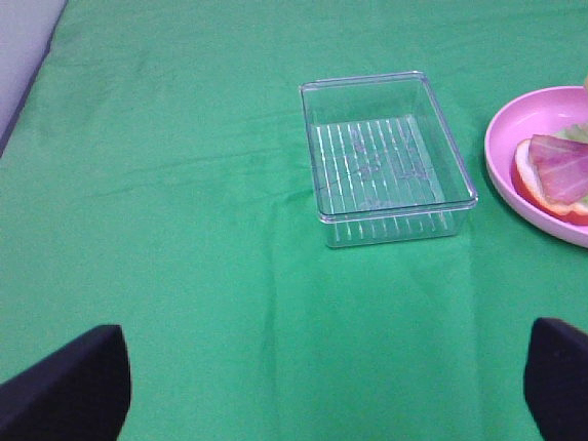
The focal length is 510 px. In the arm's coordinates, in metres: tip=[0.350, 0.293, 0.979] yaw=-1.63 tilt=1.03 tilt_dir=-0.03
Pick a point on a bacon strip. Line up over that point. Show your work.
Bacon strip: at (573, 168)
Spot straight below the gripper: below the image
Offset right in the image ≈ 0.220 m
Offset up in the image ≈ 0.276 m
Image right, in the arm's axes = (cos(yaw), sin(yaw)) = (cos(-1.63), sin(-1.63)) = (-0.059, -0.998)
Image up, in the arm's axes = (-sin(yaw), cos(yaw)) = (0.998, -0.059)
Move = offset right · image right + offset up · image up = 0.220 · (-0.059, -0.998) + 0.276 · (0.998, -0.059) = (0.262, -0.236) m
New position = tip + move = (0.350, 0.293) + (0.262, -0.236) = (0.612, 0.057) m
Length of the move = √(0.262² + (-0.236)²) = 0.353 m
Lined up before moving (within 0.02 m)? 0.353 ≥ 0.02, so no
